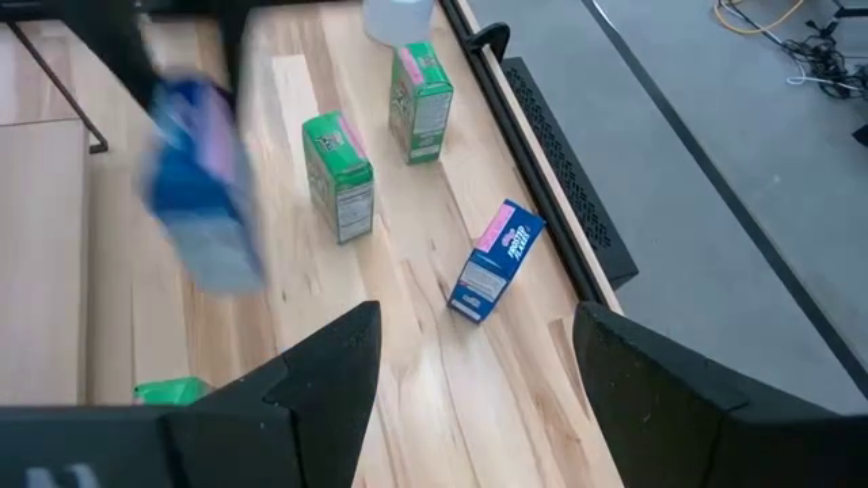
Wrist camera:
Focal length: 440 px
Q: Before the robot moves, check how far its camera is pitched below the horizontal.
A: 61 degrees
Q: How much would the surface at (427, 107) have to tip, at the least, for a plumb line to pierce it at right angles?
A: 90 degrees
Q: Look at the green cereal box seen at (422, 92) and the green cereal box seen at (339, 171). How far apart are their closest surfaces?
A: 3.3 inches
